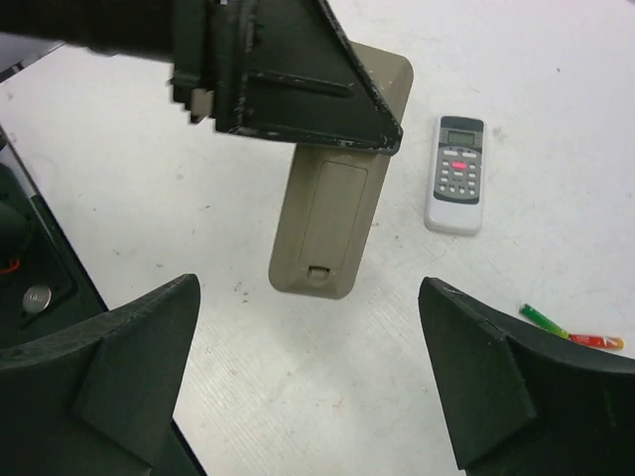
> Sideways move to line up with the remote control near [457, 171], please. Measure in inches.
5.8 inches to the right
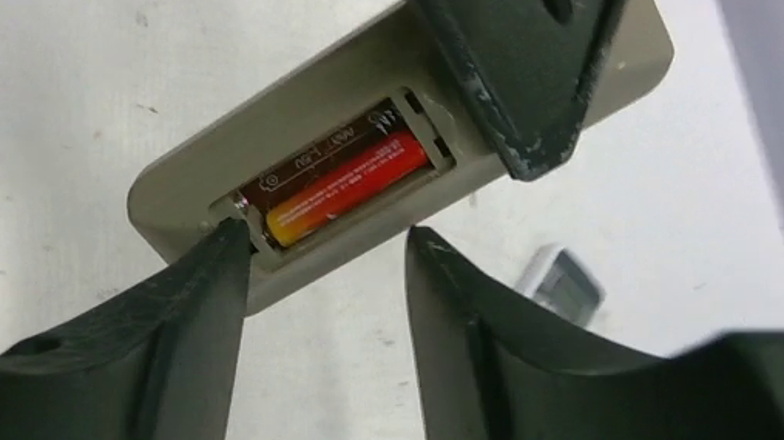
> Sideways move to line up with the red-orange battery near [395, 156], please. Measure in inches.
0.6 inches to the right
